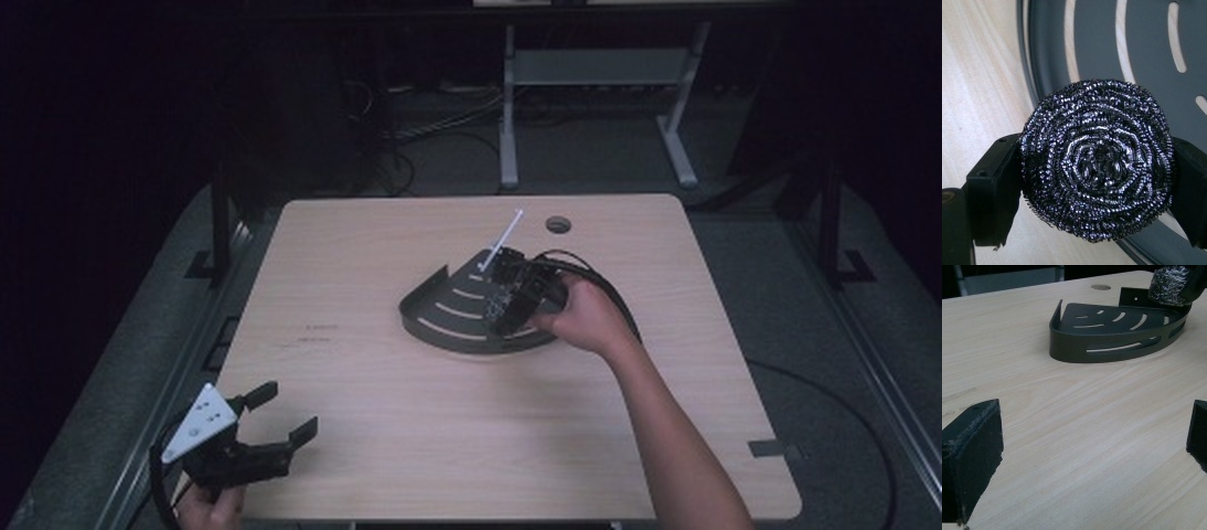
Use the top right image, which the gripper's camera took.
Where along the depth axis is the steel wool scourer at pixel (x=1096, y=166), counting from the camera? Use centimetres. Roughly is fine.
7 cm

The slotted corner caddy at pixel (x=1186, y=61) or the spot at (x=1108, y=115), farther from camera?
the slotted corner caddy at pixel (x=1186, y=61)

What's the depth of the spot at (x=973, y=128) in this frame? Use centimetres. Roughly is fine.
18 cm

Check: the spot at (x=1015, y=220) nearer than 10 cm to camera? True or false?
false

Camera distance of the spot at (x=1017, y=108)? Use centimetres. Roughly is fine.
18 cm

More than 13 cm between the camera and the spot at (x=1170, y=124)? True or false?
true

